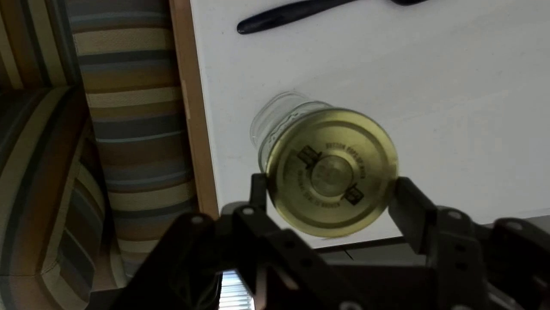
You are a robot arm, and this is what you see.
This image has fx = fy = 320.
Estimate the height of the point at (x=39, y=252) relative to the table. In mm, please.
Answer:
54
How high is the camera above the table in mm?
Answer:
366
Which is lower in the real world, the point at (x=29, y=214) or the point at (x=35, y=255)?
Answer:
point at (x=29, y=214)
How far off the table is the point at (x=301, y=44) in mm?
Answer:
0
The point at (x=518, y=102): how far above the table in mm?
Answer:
0
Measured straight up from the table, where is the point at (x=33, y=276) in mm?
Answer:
70
